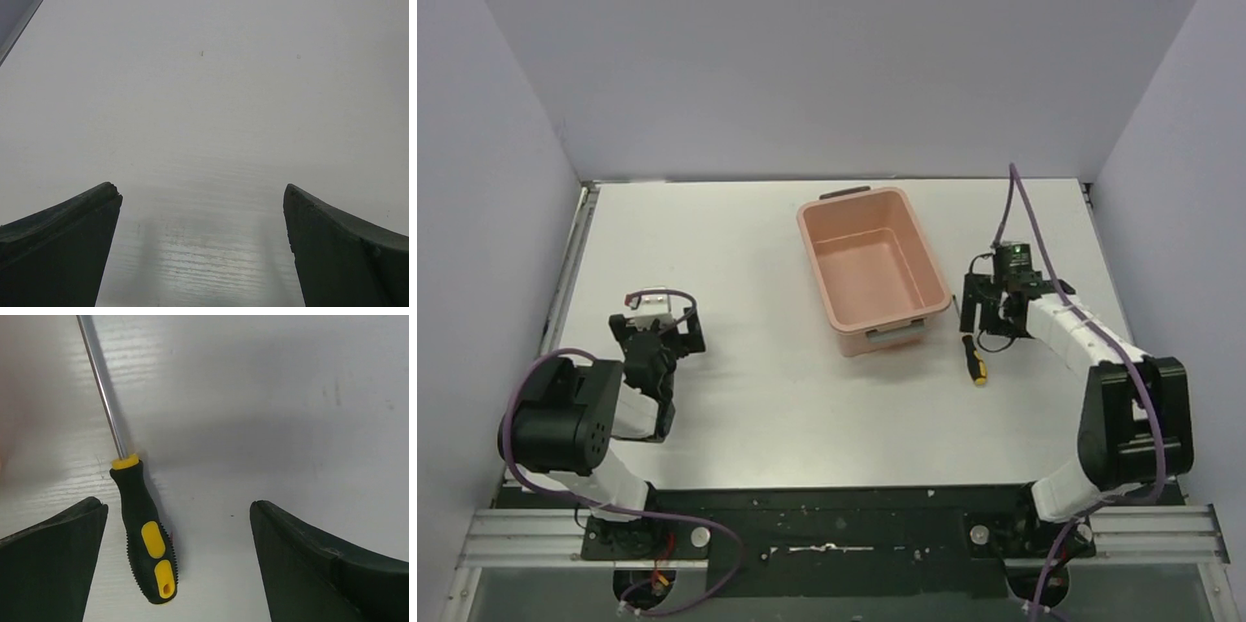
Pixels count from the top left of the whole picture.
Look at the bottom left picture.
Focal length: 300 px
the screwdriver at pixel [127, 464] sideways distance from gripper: left 3.2 cm
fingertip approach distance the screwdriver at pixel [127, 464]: 3.8 cm
